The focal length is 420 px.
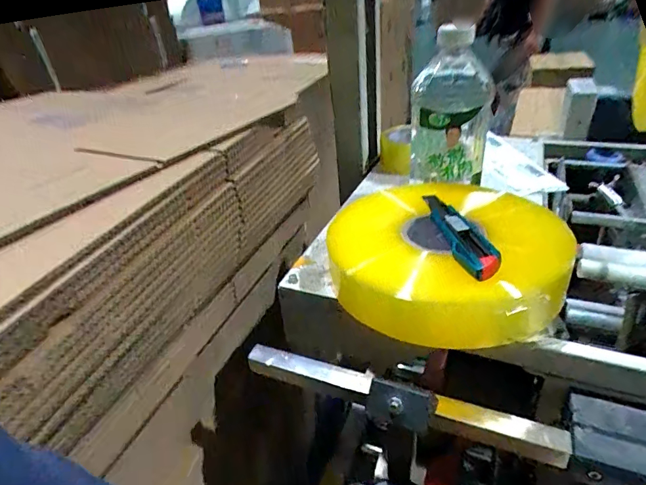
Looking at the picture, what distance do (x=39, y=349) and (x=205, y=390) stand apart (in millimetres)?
287

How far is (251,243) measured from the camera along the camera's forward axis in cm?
51.4

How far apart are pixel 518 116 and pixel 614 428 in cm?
148.9

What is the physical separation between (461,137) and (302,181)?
241mm

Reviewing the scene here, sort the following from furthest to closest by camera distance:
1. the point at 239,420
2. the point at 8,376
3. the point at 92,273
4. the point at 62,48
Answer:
the point at 239,420
the point at 62,48
the point at 92,273
the point at 8,376

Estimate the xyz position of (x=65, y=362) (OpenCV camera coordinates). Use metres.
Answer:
(-0.170, 0.079, 0.279)

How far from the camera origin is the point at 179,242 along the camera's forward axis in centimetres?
38.3

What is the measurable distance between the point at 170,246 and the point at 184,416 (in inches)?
9.97

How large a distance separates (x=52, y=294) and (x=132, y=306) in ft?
0.22

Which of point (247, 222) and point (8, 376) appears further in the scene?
point (247, 222)

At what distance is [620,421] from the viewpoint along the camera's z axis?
0.34 metres

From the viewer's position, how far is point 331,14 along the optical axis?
67.3cm

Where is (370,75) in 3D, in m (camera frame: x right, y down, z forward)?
(0.078, -0.275, 0.692)

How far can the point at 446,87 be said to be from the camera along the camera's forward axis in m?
0.48

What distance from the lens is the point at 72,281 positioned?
282 mm

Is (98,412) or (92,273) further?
(98,412)

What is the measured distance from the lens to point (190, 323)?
1.426 ft

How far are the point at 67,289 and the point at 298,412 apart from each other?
53.3cm

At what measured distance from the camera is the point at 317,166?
68.7 cm

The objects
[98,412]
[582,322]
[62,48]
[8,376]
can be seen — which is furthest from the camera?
[62,48]

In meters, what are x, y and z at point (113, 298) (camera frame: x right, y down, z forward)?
(-0.156, 0.041, 0.312)

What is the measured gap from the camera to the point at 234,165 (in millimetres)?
474

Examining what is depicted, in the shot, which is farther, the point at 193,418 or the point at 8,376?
the point at 193,418
